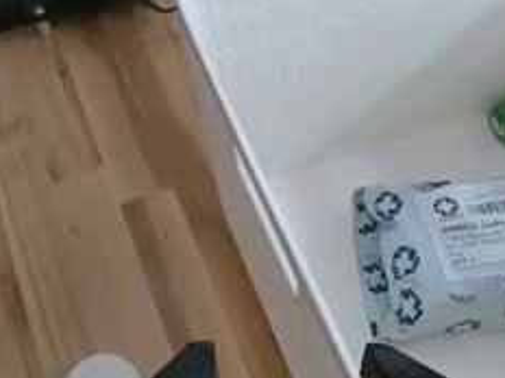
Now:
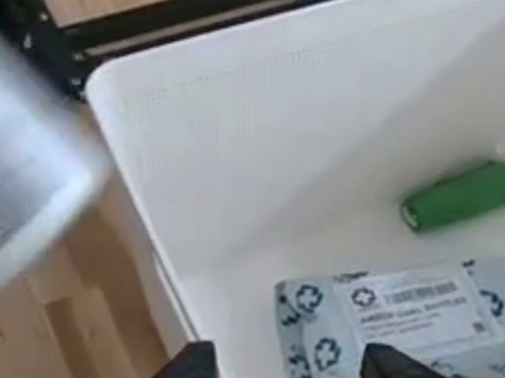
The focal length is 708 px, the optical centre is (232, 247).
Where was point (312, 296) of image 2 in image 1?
[392, 203]
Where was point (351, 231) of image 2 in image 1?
[435, 138]
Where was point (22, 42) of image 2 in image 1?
out of view
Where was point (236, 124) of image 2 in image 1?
[321, 18]
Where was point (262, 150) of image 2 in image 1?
[347, 48]
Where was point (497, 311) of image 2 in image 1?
out of view
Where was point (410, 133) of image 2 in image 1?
out of view
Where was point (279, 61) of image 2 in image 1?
out of view
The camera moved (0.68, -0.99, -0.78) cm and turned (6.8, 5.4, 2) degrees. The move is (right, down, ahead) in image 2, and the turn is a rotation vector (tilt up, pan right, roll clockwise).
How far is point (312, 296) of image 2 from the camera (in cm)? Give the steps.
Match in image 1: (392, 203)
Lens distortion: small
Corrected for the turn = (392, 203) rotated by (-6.8, -5.4, -2) degrees = (323, 283)
Shift in y = 283 - 296 = -13 px
Pixels from centre = 283 - 247 = 36 px
Depth = (focal length × move down - pixels from centre × move ahead) / shift = (708 × (-0.99) - 36 × (-0.78)) / (-13) = (-700.92 - (-28.08)) / (-13) = -672.84 / (-13) = 51.8 cm
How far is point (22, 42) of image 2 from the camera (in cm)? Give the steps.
Match in image 1: out of view, so can't triangulate
Depth by eye ≈ 63.9 cm
